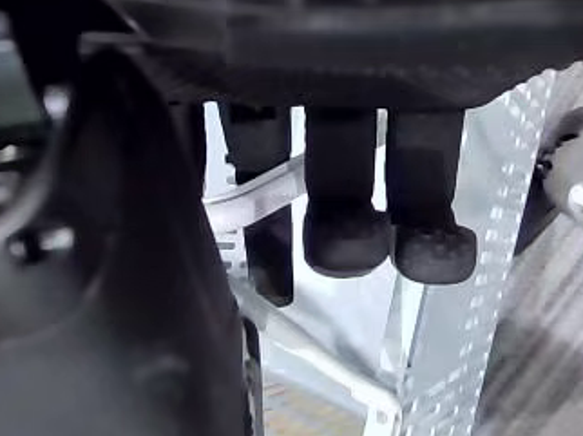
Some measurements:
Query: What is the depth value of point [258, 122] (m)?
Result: 0.129 m
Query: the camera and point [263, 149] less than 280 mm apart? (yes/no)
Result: yes
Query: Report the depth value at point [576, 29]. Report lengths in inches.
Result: 2.3 in
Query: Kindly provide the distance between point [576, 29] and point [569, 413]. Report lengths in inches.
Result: 29.8 in
